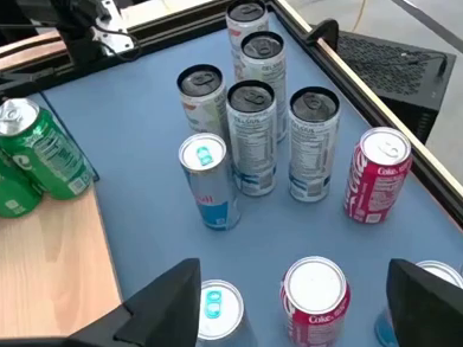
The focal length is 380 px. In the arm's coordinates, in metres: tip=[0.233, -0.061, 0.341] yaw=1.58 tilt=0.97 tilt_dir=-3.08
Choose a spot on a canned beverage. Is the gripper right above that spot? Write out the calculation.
Canned beverage: at (205, 160)
Going straight down, the gripper lands: below the image
Offset right in the image: about -0.091 m
Offset up in the image: about 0.233 m
Image right, in the arm's axes = (cos(yaw), sin(yaw)) = (cos(1.58), sin(1.58)) = (-0.009, 1.000)
Image up, in the arm's axes = (-sin(yaw), cos(yaw)) = (-1.000, -0.009)
Move = offset right * image right + offset up * image up = -0.091 * (-0.009, 1.000) + 0.233 * (-1.000, -0.009) = (-0.232, -0.093) m
Goal = tip + move = (0.233, -0.061) + (-0.232, -0.093) = (0.001, -0.154) m
Distance to move = sqrt((-0.232)^2 + (-0.093)^2) = 0.250 m
Lined up (within 0.02 m)? 0.250 >= 0.02, so no
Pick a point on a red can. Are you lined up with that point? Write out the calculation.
Red can: at (381, 160)
Going straight down, the gripper lands: below the image
Offset right in the image: about 0.097 m
Offset up in the image: about 0.233 m
Image right, in the arm's axes = (cos(yaw), sin(yaw)) = (cos(1.58), sin(1.58)) = (-0.009, 1.000)
Image up, in the arm's axes = (-sin(yaw), cos(yaw)) = (-1.000, -0.009)
Move = offset right * image right + offset up * image up = 0.097 * (-0.009, 1.000) + 0.233 * (-1.000, -0.009) = (-0.234, 0.095) m
Goal = tip + move = (0.233, -0.061) + (-0.234, 0.095) = (-0.001, 0.034) m
Distance to move = sqrt((-0.234)^2 + 0.095^2) = 0.253 m
Lined up (within 0.02 m)? 0.253 >= 0.02, so no
